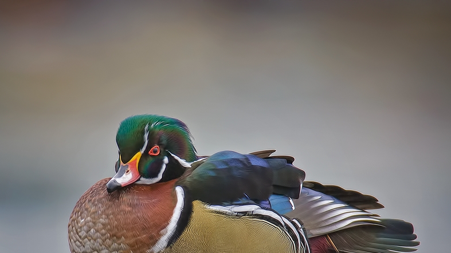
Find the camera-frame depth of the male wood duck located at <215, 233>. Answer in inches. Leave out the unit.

34.8

